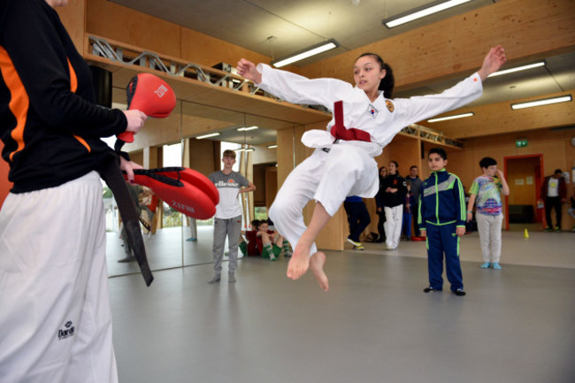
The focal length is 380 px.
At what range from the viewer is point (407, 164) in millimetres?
11430

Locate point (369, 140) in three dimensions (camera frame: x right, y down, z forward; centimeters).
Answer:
(45, -28, 204)

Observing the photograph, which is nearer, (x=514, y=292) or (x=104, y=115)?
(x=104, y=115)

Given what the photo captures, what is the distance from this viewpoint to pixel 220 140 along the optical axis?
7309 mm

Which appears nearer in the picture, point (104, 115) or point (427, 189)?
point (104, 115)

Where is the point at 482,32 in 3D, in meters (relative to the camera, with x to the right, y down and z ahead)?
(3.03, -2.47, 5.83)

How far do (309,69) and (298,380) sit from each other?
24.1ft

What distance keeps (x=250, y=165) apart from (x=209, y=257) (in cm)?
204

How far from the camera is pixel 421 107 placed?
2318 mm

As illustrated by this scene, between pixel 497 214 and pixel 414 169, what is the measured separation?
4393 mm

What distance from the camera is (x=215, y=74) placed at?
19.5ft

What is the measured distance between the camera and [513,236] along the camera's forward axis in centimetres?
1066

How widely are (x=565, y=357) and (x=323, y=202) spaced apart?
213 cm

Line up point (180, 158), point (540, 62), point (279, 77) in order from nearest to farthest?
point (279, 77) < point (180, 158) < point (540, 62)

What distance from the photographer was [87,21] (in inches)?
224

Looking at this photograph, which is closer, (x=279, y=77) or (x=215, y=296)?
(x=279, y=77)

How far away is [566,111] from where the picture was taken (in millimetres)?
11695

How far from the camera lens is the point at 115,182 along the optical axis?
3.99 feet

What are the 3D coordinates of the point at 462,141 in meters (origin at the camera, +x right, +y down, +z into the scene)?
(6.96, -2.01, 14.95)

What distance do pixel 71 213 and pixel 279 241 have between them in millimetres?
6554

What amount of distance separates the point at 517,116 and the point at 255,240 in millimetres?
10211

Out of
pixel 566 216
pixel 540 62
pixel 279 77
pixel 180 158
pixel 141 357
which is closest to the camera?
pixel 279 77

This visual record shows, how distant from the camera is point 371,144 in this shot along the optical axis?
2037 millimetres
